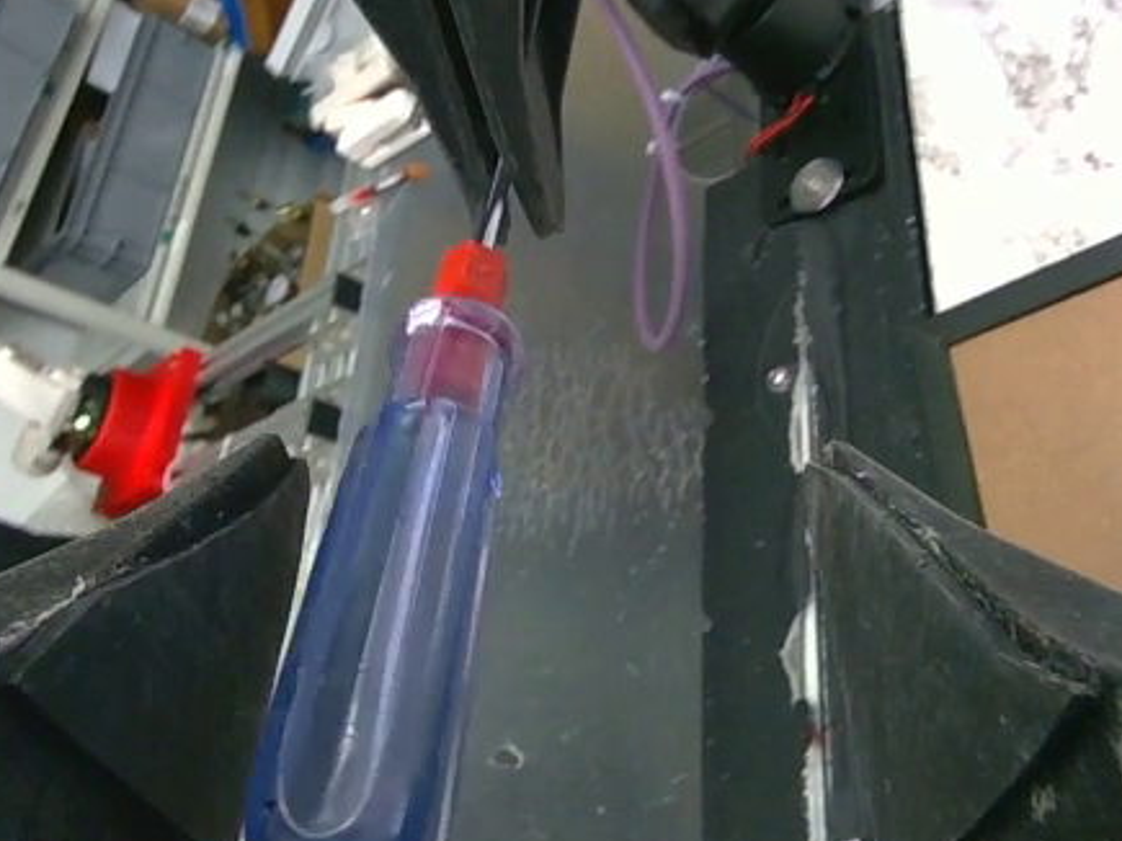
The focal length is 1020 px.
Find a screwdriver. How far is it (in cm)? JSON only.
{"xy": [370, 708], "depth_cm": 10.2}
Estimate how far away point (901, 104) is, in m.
0.495
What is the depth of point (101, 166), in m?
2.048
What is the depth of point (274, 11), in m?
2.228
